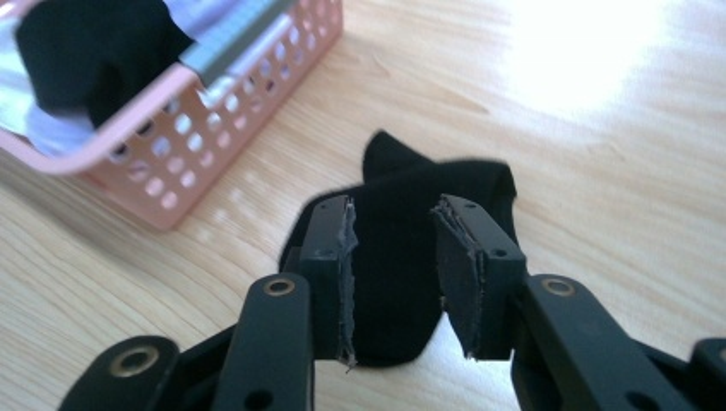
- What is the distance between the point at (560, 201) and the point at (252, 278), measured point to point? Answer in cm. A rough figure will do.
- approx 18 cm
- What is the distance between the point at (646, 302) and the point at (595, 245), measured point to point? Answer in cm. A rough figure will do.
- approx 3 cm
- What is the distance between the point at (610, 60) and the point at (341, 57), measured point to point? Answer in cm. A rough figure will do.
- approx 19 cm
